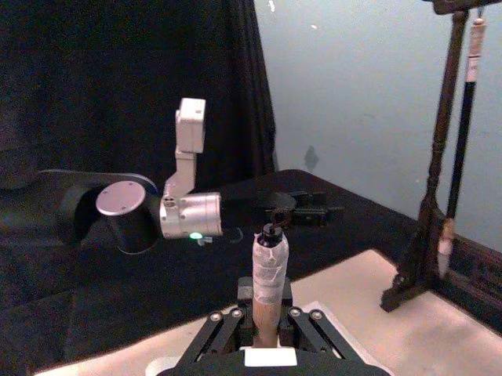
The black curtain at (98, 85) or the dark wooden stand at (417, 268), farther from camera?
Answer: black curtain
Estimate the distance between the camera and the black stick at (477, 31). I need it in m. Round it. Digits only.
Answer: 0.26
